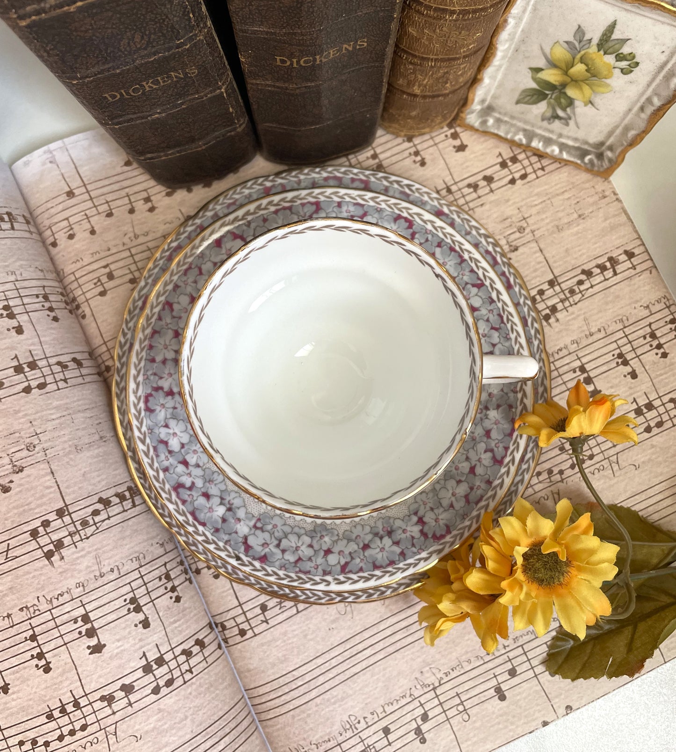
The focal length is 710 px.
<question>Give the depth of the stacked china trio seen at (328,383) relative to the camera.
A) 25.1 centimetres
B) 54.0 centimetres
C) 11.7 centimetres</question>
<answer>A) 25.1 centimetres</answer>
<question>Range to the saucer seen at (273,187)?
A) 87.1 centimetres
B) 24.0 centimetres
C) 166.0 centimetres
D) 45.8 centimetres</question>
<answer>B) 24.0 centimetres</answer>
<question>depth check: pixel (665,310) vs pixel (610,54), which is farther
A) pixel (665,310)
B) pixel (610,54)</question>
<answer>A) pixel (665,310)</answer>
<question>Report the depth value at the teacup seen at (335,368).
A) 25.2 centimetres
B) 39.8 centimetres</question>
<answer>A) 25.2 centimetres</answer>
